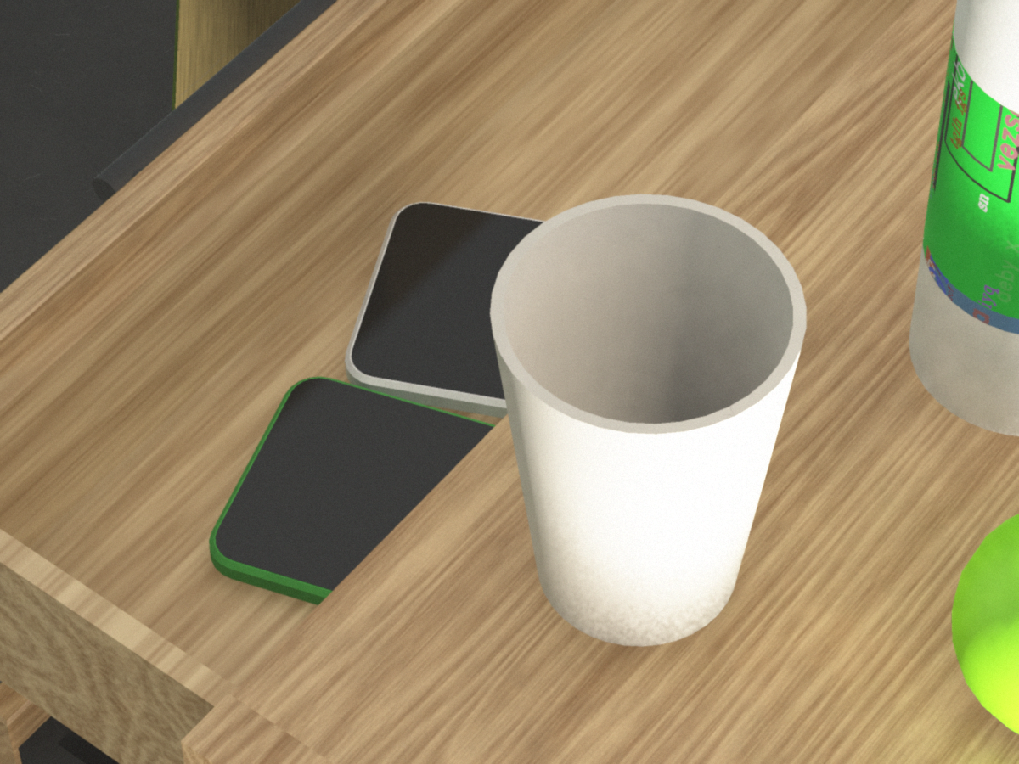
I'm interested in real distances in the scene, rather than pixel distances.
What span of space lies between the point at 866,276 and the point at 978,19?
0.140 m

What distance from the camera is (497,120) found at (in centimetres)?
103.3

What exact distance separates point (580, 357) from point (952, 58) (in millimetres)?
115

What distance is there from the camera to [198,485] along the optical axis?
3.080 ft

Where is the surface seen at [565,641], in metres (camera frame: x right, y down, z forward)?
(0.014, 0.064, 0.783)

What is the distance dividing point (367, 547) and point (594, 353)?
0.533 ft

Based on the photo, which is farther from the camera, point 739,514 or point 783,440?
point 783,440

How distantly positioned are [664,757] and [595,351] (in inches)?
3.94

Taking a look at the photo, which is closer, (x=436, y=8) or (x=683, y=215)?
(x=683, y=215)

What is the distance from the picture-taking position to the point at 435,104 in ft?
3.274

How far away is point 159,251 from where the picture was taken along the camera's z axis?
912mm

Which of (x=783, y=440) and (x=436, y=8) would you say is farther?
(x=436, y=8)

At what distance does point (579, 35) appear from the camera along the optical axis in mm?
1058

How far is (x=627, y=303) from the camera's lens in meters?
0.765

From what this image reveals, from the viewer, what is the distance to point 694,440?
704 mm

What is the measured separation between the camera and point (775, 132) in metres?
1.029

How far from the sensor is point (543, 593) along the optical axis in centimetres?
79.3

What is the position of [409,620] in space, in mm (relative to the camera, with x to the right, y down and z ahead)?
(-25, 59, 788)

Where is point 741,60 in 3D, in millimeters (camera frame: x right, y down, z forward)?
(77, -107, 1050)

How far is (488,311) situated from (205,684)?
0.646 feet

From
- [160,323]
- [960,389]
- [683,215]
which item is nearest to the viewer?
[683,215]

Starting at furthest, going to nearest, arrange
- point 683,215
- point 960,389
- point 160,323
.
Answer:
point 160,323 → point 960,389 → point 683,215

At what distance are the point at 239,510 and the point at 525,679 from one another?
0.563 feet
